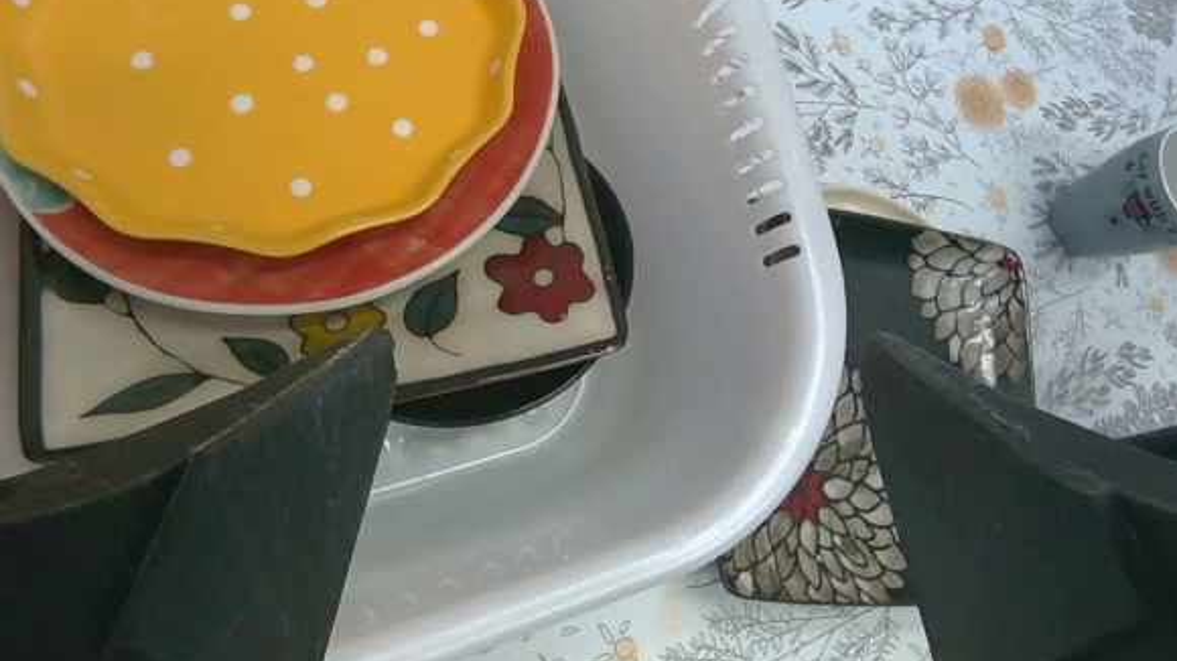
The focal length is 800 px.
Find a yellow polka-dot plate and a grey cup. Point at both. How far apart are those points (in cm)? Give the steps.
Yellow polka-dot plate: at (264, 29), depth ≈ 31.2 cm
Grey cup: at (1165, 195), depth ≈ 43.5 cm
Difference across the image ≈ 44.3 cm
Depth difference = 43.5 - 31.2 = 12.3 cm
Straight-line distance = √(difference across the image² + depth difference²) = √(44.3² + 12.3²) = 46.0 cm
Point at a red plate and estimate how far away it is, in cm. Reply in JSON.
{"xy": [368, 266], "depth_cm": 29.0}
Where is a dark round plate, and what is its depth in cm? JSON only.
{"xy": [494, 400], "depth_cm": 31.0}
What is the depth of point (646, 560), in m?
0.23
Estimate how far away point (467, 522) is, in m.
0.34
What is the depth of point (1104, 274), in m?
0.52
